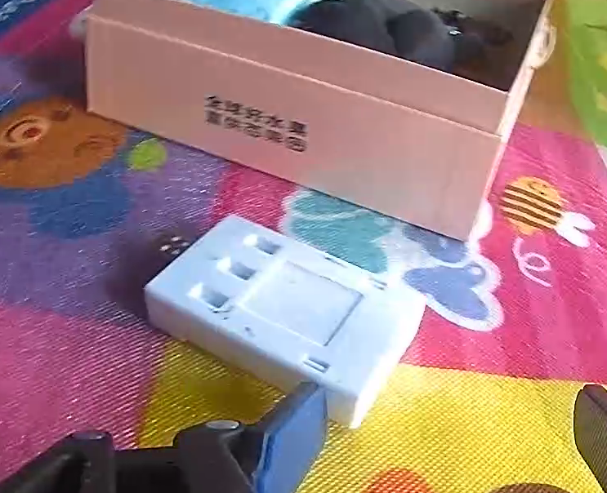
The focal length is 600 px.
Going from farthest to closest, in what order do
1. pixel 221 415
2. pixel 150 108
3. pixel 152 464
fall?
pixel 150 108 > pixel 221 415 > pixel 152 464

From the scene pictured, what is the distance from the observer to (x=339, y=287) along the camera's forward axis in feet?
0.639

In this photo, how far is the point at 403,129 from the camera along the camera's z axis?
23.1 cm

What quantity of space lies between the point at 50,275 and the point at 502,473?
0.553 feet

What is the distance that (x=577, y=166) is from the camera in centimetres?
31.6

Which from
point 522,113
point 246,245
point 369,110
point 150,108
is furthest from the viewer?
point 522,113

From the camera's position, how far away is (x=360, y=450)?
0.169m

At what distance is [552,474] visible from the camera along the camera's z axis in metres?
0.165

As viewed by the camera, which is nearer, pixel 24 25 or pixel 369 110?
pixel 369 110

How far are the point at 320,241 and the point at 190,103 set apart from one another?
88 millimetres

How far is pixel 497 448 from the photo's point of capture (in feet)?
0.563

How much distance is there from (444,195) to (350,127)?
0.046m

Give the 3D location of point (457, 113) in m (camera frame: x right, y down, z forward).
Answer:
(0.056, -0.050, 0.218)

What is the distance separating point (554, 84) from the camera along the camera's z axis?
0.391 metres

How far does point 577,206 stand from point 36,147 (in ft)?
0.885

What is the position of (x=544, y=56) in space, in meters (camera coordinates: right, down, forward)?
(0.171, -0.141, 0.404)

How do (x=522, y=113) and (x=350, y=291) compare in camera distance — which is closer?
(x=350, y=291)

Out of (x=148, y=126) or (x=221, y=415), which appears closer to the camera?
(x=221, y=415)

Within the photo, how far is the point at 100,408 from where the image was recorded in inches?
6.78

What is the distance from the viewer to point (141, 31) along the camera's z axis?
25.6 centimetres

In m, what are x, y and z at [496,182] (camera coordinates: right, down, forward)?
(0.094, -0.032, 0.288)

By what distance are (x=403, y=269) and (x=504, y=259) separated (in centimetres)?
4.6

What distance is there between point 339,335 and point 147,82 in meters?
0.161
